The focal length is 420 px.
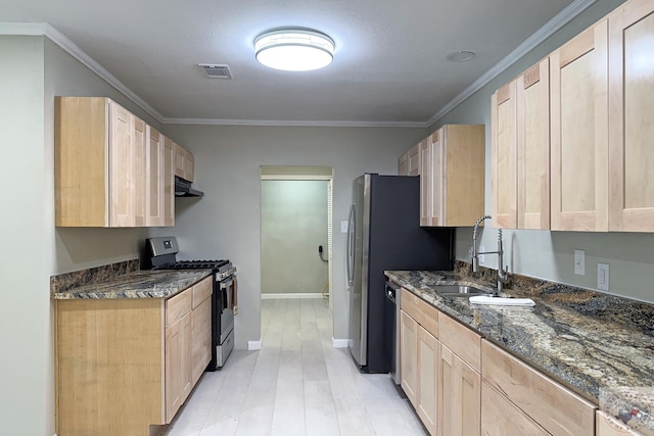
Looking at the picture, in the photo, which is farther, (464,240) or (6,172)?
(464,240)

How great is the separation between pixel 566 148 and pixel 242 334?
380 centimetres

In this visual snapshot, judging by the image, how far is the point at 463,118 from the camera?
3.75m

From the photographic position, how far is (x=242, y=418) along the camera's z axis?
295cm

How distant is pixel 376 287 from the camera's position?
12.3 ft

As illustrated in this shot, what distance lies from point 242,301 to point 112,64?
8.64 ft

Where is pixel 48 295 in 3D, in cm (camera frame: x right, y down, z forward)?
(-162, 45, 243)

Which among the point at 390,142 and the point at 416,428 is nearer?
the point at 416,428

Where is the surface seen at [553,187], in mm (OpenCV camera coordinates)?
(952, -129, 1759)

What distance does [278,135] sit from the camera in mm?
4660

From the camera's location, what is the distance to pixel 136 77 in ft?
10.7

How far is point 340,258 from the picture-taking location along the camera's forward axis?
15.4ft

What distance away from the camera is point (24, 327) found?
2.40 meters

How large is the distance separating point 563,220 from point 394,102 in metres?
2.53

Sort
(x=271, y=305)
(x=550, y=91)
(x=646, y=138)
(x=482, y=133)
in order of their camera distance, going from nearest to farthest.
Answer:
(x=646, y=138), (x=550, y=91), (x=482, y=133), (x=271, y=305)

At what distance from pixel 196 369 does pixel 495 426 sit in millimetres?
2397

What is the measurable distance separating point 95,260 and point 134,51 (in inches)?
59.2

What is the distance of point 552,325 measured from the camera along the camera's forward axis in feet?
5.74

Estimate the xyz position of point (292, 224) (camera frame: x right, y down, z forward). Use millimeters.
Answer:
(-645, 116, 7879)

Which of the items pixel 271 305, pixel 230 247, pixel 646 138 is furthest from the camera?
pixel 271 305

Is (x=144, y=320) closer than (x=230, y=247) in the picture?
Yes

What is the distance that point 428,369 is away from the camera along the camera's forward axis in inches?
101

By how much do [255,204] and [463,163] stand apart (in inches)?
90.8
